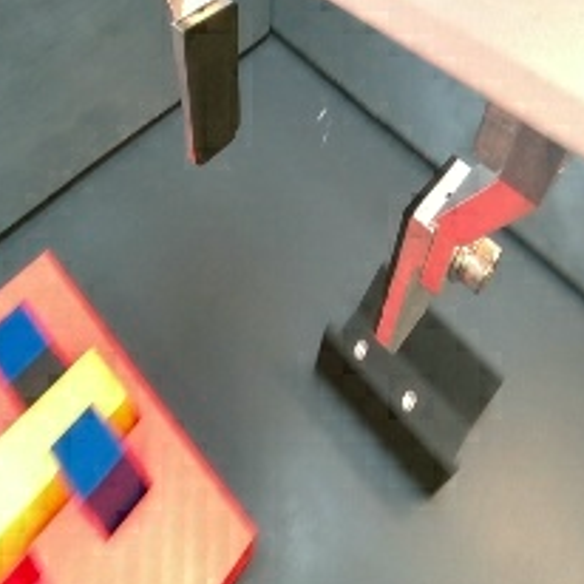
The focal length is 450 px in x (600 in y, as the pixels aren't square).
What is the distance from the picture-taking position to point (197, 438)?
0.343 meters

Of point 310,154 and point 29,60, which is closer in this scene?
point 29,60

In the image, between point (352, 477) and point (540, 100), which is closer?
point (540, 100)

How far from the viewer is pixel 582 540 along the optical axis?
13.57 inches

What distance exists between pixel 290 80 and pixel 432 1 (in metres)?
0.500

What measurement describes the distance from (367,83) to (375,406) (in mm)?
305

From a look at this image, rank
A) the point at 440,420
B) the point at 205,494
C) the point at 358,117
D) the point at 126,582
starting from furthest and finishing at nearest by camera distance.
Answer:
the point at 358,117
the point at 440,420
the point at 205,494
the point at 126,582

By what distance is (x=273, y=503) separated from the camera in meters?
0.329

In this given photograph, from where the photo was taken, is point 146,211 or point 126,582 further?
point 146,211

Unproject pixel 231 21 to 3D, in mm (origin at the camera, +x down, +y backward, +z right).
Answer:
(-73, -159, -22)

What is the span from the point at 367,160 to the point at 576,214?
0.664ft

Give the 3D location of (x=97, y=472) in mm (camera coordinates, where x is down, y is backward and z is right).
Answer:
(70, -221, -100)

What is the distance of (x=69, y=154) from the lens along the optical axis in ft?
1.407

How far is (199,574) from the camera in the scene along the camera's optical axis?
0.255 meters

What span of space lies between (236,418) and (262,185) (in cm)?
19.4

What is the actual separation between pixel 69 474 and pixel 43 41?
1.084 feet

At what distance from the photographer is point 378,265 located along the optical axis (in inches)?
17.15

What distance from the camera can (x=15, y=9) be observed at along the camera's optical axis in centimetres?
38.8

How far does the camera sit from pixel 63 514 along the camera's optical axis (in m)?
0.259

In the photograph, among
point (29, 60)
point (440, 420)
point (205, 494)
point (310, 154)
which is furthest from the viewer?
point (310, 154)

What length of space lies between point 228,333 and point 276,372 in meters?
0.050

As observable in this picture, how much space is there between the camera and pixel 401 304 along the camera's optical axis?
131mm

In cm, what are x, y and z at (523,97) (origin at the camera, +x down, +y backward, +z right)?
(-2.1, -6.5, 3.3)
